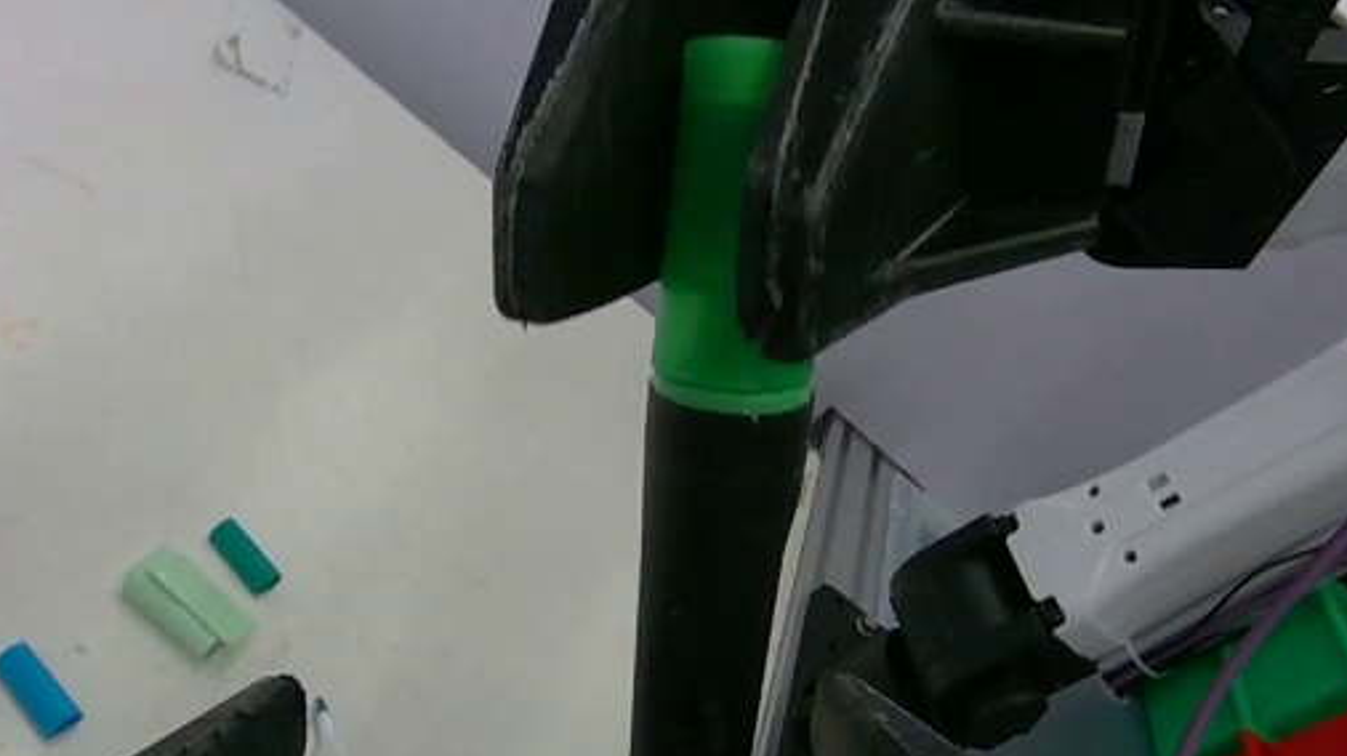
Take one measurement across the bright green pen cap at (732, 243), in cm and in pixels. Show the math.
Real size ≈ 3.2 cm
Edge pixels: (732, 38), (732, 413)
Size in pixels = 413 − 38 = 375 px
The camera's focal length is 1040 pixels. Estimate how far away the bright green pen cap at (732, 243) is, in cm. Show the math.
Depth = focal length × real size ÷ size in pixels = 1040 × 3.2 ÷ 375 = 8.9 cm
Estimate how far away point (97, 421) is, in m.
0.402
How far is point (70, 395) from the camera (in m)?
0.401
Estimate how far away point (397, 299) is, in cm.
56.0
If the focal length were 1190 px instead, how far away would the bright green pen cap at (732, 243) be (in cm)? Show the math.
Depth = focal length × real size ÷ size in pixels = 1190 × 3.2 ÷ 375 = 10.2 cm
